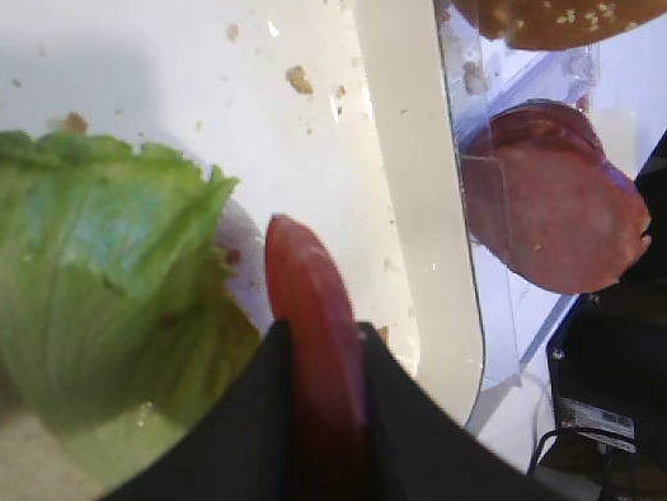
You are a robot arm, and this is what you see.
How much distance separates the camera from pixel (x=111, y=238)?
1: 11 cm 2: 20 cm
1
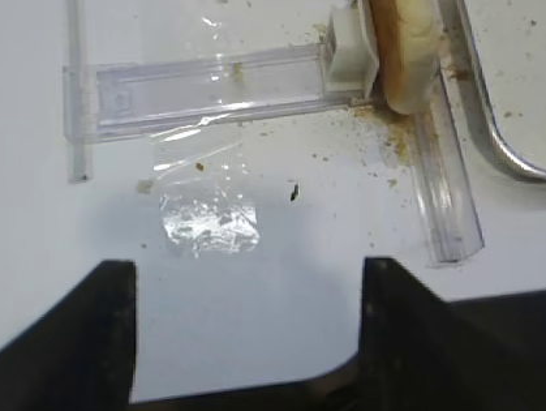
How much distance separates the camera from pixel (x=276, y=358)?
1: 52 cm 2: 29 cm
2
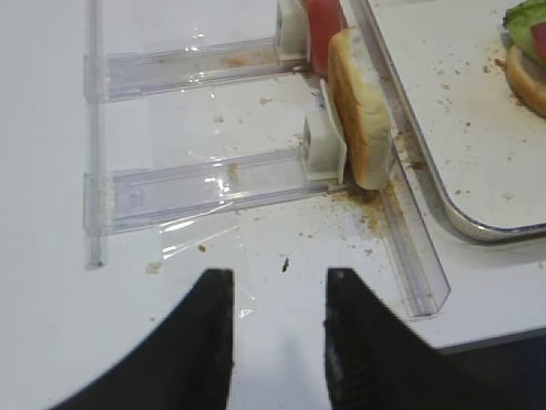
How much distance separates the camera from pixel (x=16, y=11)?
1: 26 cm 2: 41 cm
2
